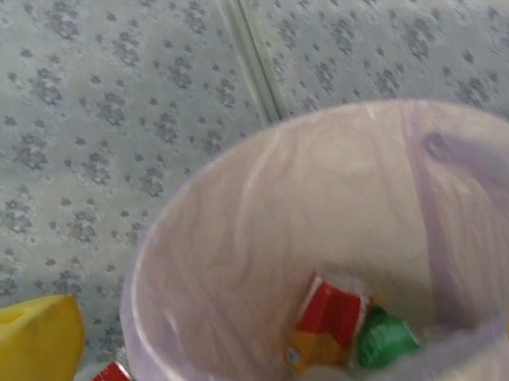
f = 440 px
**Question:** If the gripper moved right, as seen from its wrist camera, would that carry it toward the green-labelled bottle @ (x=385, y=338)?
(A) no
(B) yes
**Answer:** (B) yes

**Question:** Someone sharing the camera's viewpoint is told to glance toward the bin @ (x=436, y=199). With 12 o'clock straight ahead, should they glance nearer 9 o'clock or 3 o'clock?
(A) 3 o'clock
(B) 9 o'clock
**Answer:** (A) 3 o'clock

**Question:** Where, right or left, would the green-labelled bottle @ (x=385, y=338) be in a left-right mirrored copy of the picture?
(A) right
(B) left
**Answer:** (B) left

